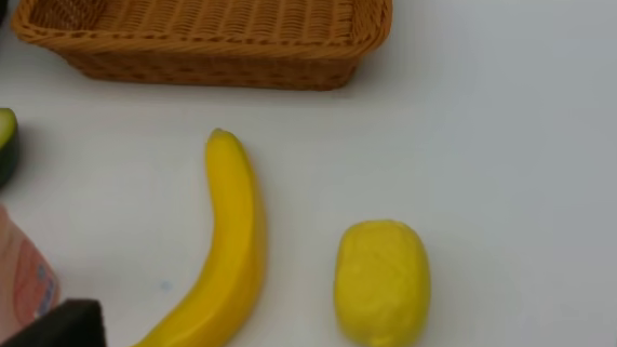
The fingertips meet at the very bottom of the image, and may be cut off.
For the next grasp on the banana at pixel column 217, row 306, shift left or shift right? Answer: Left, that's it.
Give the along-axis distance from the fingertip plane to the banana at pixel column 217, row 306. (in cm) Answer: Looks like 22.6 cm.
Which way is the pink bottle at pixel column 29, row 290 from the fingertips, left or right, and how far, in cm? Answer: 19.0 cm to the left, approximately.
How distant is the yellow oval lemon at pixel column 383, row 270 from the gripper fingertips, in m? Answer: The gap is 0.256 m.
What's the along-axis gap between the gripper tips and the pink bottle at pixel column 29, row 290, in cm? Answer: Approx. 23.4 cm.
